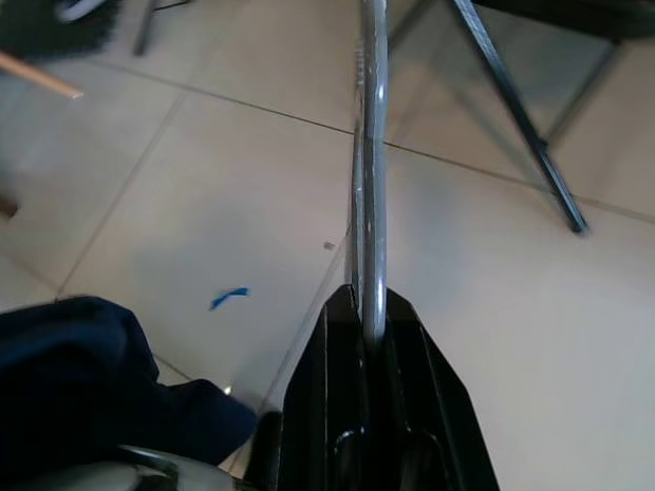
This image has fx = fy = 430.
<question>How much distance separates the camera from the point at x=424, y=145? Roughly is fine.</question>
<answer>923 millimeters</answer>
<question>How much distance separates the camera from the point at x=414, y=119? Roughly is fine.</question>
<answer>948 millimeters</answer>
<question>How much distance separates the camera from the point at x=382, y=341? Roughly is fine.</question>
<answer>78 millimeters</answer>
